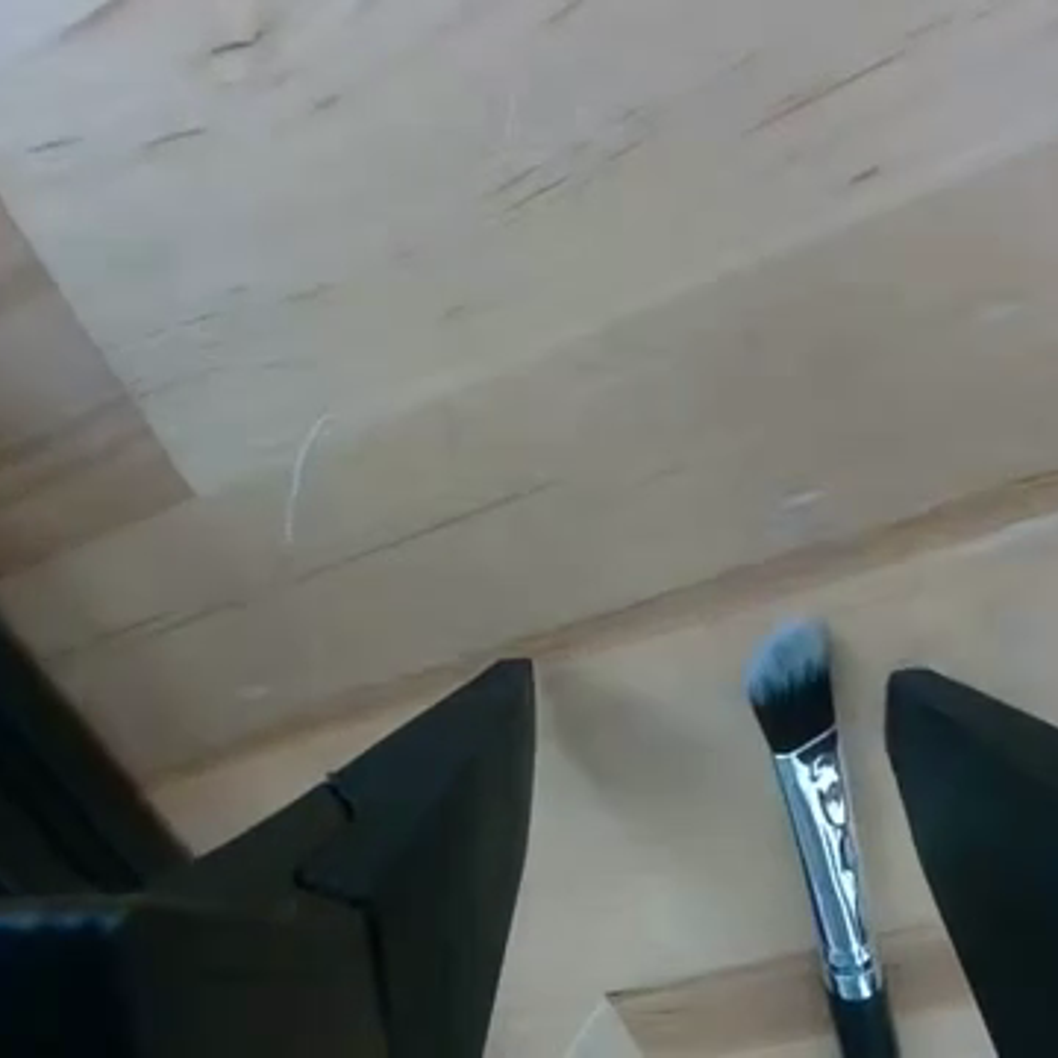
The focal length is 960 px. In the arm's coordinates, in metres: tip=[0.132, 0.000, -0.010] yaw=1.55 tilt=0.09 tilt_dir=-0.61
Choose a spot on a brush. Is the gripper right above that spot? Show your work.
Brush: at (789, 671)
Going straight down, the gripper lands at: (719, 703)
Error right in the image ≈ 0.008 m
Error up in the image ≈ 0.005 m
Image right, in the arm's axes = (cos(yaw), sin(yaw)) = (cos(1.55), sin(1.55)) = (0.021, 1.000)
Image up, in the arm's axes = (-sin(yaw), cos(yaw)) = (-1.000, 0.021)
Move = error right · image right + error up · image up = 0.008 · (0.021, 1.000) + 0.005 · (-1.000, 0.021) = (-0.005, 0.008) m
Target = tip + move = (0.132, 0.000) + (-0.005, 0.008) = (0.127, 0.008) m
Length of the move = √((-0.005)² + 0.008²) = 0.009 m
Lined up (within 0.02 m)? 0.009 < 0.02, so yes
